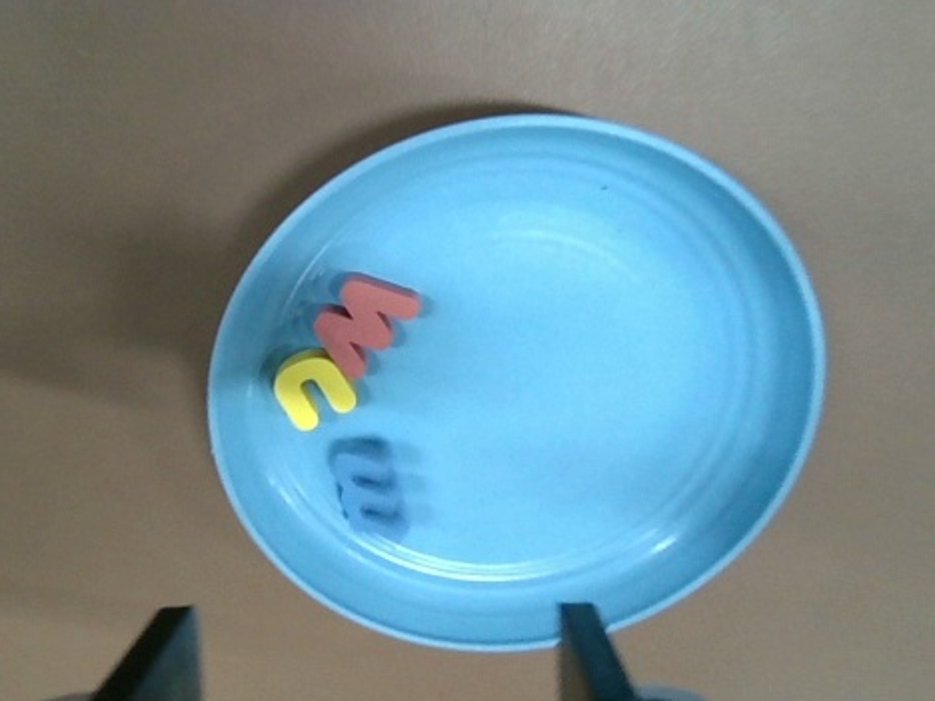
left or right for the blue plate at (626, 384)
right

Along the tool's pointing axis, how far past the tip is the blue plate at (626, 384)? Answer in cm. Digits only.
11

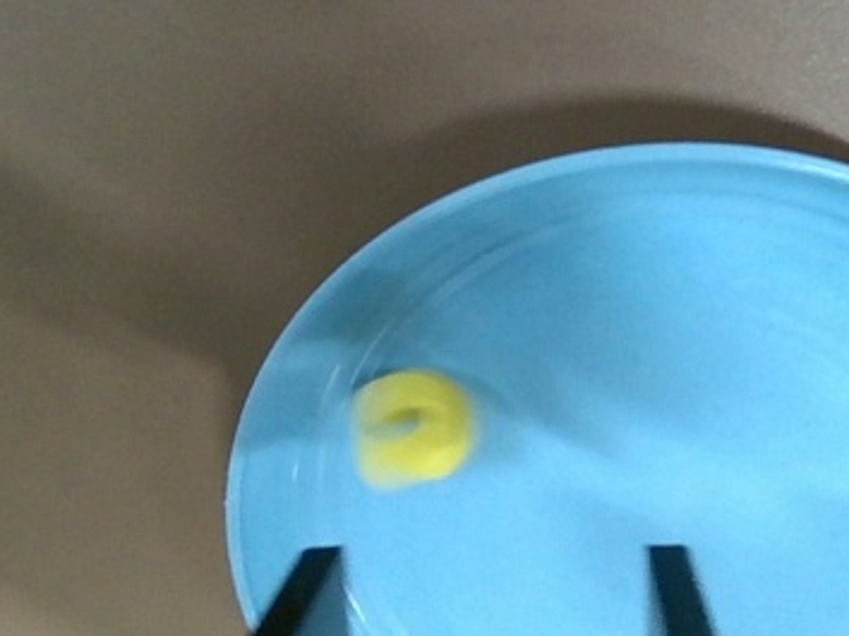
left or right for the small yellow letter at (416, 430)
left

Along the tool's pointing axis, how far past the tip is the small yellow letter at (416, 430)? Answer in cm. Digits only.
4

